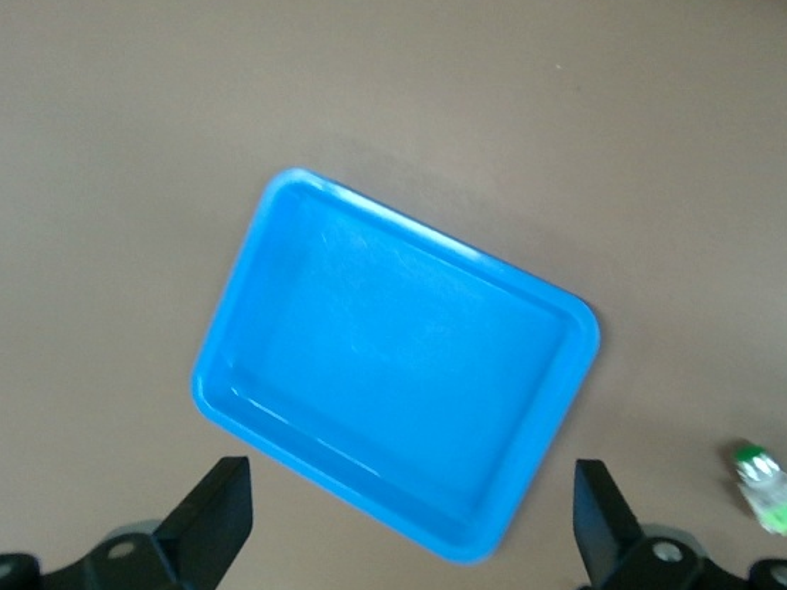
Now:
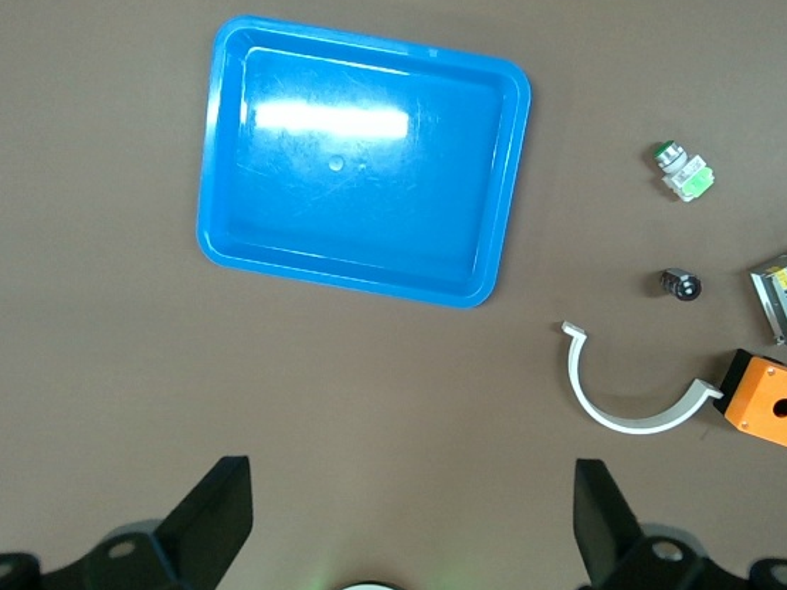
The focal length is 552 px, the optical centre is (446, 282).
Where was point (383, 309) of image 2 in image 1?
[364, 519]
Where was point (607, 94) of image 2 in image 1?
[695, 365]
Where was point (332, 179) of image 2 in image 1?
[350, 358]
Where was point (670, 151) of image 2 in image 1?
[758, 462]
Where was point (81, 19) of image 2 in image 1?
[155, 125]
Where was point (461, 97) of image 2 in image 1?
[518, 316]
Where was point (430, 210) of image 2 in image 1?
[447, 429]
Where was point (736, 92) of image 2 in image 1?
out of view
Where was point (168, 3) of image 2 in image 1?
[240, 131]
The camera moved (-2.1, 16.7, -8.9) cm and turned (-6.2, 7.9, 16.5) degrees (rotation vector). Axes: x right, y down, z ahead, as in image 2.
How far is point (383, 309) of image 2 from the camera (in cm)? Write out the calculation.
Match in image 1: (364, 519)
Lens distortion: small
Without the rotation = (364, 519) rotated by (6.2, -7.9, -16.5) degrees = (352, 480)
Shift in y = 480 − 309 = 171 px
Pixels from centre = 480 − 282 = 198 px
Depth = (focal length × move down − pixels from centre × move ahead) ÷ shift = (552 × 16.7 − 198 × (-8.9)) ÷ 171 = (9218.4 − (-1762.2)) ÷ 171 = 10980.6 ÷ 171 = 64.2 cm
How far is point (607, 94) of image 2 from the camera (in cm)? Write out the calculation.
Match in image 1: (695, 365)
Lens distortion: small
Without the rotation = (695, 365) rotated by (6.2, -7.9, -16.5) degrees = (612, 243)
Shift in y = 243 − 94 = 149 px
Pixels from centre = 243 − 282 = -39 px
Depth = (focal length × move down − pixels from centre × move ahead) ÷ shift = (552 × 16.7 − (-39) × (-8.9)) ÷ 149 = (9218.4 − 347.1) ÷ 149 = 8871.3 ÷ 149 = 59.5 cm
